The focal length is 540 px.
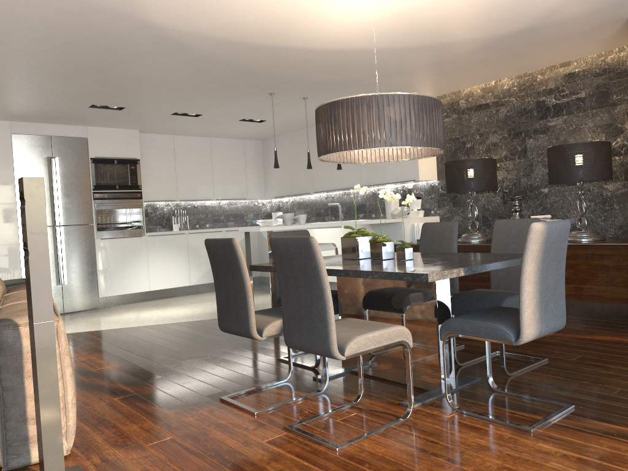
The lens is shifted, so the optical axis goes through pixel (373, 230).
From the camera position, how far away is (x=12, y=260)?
265 inches

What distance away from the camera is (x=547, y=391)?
3024mm

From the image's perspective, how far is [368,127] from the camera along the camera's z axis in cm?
301

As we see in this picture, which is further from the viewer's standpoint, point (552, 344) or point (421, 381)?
point (552, 344)

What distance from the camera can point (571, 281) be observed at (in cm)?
504

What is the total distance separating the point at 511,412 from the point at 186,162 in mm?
7164

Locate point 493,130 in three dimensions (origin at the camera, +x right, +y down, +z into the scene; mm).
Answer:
(1423, -1175, 6391)

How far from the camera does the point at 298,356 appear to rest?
415cm

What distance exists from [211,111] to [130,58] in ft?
7.59

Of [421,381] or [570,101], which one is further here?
[570,101]

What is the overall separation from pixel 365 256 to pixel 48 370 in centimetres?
193

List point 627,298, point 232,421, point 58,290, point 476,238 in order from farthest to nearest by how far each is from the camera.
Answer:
point 58,290 > point 476,238 > point 627,298 > point 232,421

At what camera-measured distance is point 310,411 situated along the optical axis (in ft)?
9.58

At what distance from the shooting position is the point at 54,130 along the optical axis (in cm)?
709

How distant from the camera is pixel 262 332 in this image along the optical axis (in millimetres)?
2956

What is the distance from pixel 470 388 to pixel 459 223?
386cm

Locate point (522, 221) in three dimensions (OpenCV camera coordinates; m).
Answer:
(1.03, -0.06, 3.73)

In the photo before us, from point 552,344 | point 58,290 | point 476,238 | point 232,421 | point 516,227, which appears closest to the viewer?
point 232,421

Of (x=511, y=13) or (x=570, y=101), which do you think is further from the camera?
(x=570, y=101)

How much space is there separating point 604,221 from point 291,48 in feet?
11.5

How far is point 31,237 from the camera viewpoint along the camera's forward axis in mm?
2135

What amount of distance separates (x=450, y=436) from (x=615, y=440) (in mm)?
714

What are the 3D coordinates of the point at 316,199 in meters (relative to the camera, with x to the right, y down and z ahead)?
(-0.94, -0.52, 8.96)
